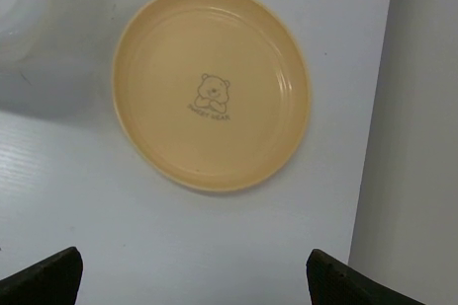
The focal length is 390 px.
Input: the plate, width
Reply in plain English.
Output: The real-world width of the plate is close to 20.1 centimetres.
